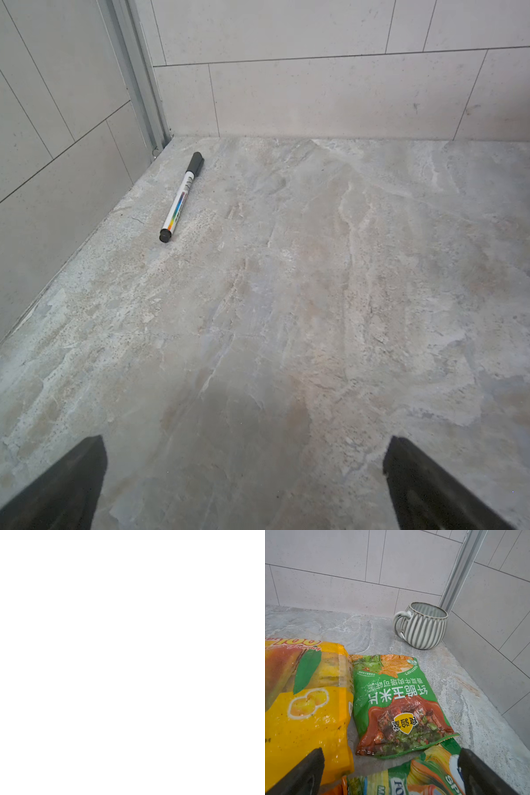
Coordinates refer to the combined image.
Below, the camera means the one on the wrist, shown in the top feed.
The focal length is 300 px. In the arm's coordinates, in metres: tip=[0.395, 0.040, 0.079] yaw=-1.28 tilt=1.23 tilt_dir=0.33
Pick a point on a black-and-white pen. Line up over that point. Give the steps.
Black-and-white pen: at (180, 197)
Spot straight below the gripper: (258, 500)
Offset right in the image ≈ -0.071 m
Offset up in the image ≈ 0.246 m
Image right, in the arm's axes = (cos(yaw), sin(yaw)) = (cos(-1.28), sin(-1.28)) = (0.287, -0.958)
Image up, in the arm's axes = (-sin(yaw), cos(yaw)) = (0.958, 0.287)
Move = offset right * image right + offset up * image up = -0.071 * (0.287, -0.958) + 0.246 * (0.958, 0.287) = (0.215, 0.139) m
New position = tip + move = (0.395, 0.040) + (0.215, 0.139) = (0.610, 0.179) m
Length of the move = sqrt(0.215^2 + 0.139^2) = 0.256 m
Lined up to begin with (within 0.02 m)? 0.256 >= 0.02, so no
